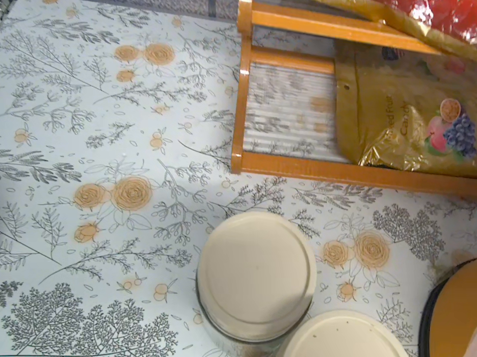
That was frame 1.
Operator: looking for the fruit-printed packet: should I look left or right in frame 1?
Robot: Right.
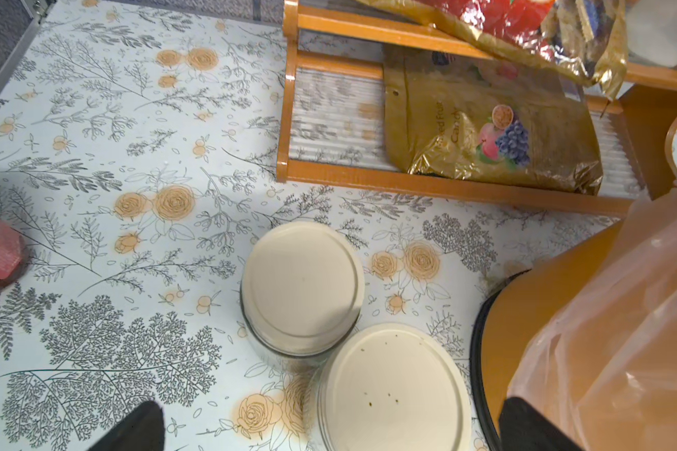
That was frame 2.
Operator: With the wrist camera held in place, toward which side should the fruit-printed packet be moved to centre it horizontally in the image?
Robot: Left.
